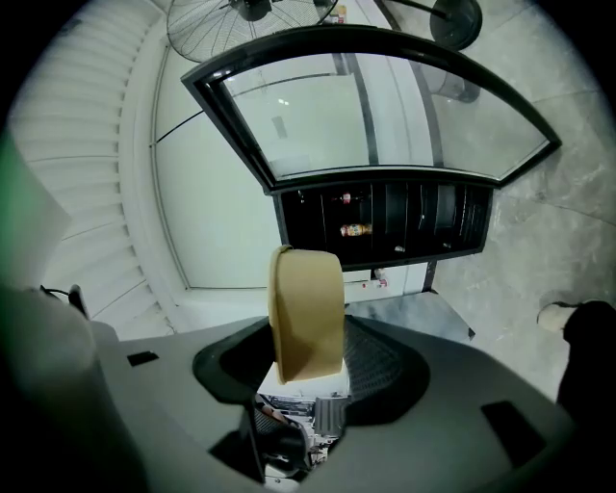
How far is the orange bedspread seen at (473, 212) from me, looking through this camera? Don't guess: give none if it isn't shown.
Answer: none
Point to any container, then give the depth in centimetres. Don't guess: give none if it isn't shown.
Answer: (305, 313), 8.4 centimetres
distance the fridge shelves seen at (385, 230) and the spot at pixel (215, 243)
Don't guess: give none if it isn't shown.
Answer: 146.7 centimetres
